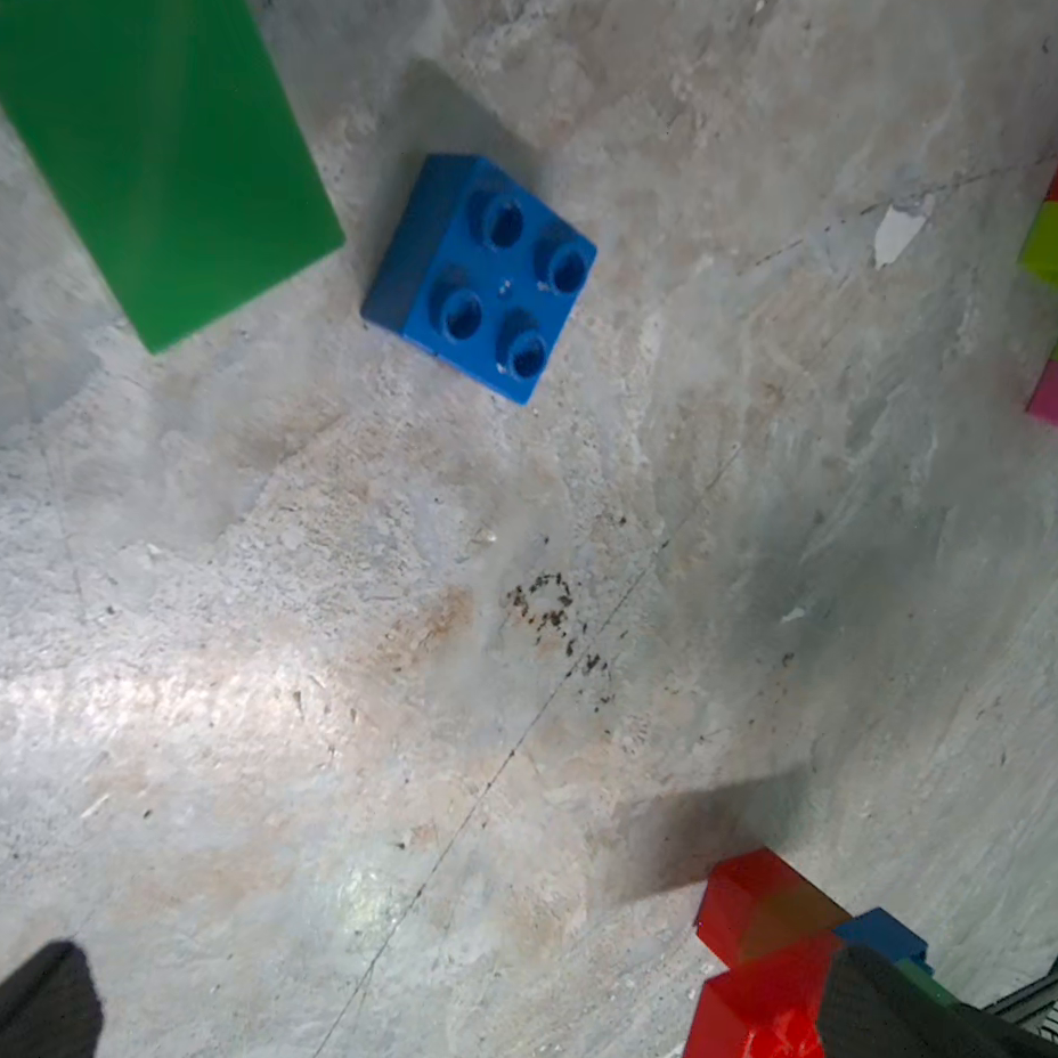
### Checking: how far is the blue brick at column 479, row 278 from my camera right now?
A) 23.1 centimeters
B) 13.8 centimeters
B)

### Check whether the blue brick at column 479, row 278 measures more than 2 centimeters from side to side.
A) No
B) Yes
B)

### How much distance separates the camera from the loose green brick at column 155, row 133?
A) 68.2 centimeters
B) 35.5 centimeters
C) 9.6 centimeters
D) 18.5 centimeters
C)

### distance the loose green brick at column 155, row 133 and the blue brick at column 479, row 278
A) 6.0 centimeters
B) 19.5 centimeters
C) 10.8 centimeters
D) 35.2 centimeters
A)

